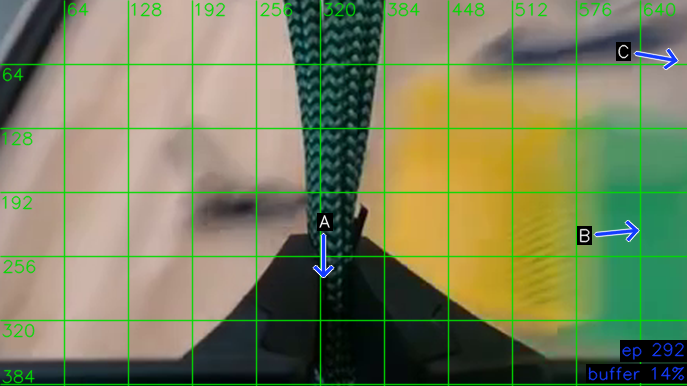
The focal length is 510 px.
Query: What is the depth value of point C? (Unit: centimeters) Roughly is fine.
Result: 48cm
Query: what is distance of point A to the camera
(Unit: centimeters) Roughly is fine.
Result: 9cm
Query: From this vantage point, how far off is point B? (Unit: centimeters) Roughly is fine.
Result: 39cm
